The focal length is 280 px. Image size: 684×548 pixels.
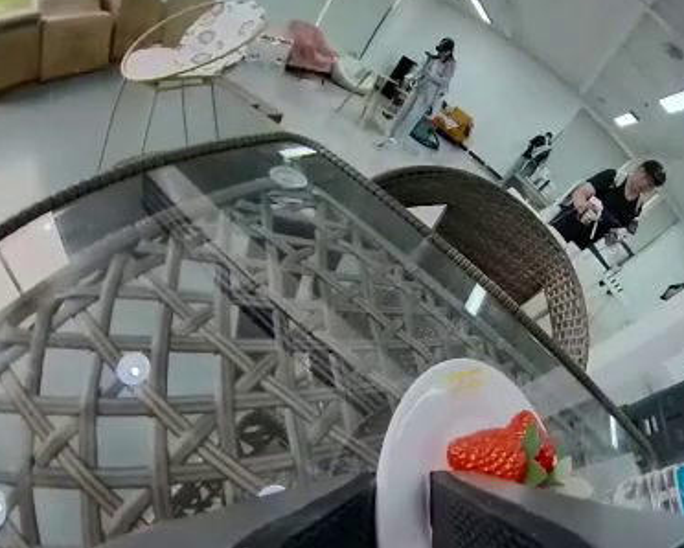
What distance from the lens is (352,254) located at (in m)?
0.209

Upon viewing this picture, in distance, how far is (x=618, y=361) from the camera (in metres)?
1.017

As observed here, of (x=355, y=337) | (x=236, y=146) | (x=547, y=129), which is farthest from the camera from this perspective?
(x=547, y=129)

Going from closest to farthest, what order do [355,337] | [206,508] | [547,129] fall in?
[206,508] < [355,337] < [547,129]

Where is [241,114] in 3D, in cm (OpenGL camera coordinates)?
(-67.6, 105.1, -179.8)

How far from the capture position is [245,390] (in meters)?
0.120

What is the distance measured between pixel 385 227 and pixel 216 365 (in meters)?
0.175

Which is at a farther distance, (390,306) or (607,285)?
(607,285)

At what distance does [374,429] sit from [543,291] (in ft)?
1.751

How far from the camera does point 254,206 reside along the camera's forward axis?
0.671ft

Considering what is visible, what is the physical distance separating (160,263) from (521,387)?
25.9 centimetres

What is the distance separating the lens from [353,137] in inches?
120.02

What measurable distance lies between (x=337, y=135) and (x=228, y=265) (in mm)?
3078

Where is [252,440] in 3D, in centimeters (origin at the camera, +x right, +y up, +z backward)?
(-4.1, -6.8, -10.5)

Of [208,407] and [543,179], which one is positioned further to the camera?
[543,179]

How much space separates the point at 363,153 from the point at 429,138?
1.796m

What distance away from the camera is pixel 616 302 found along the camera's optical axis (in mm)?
2502

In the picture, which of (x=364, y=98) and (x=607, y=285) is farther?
(x=364, y=98)

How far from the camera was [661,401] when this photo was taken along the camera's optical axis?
67.2cm

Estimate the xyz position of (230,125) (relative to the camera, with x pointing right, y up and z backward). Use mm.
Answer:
(-677, 892, -1642)

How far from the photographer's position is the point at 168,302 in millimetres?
136

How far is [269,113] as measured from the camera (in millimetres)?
2337

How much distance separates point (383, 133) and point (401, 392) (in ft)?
13.012
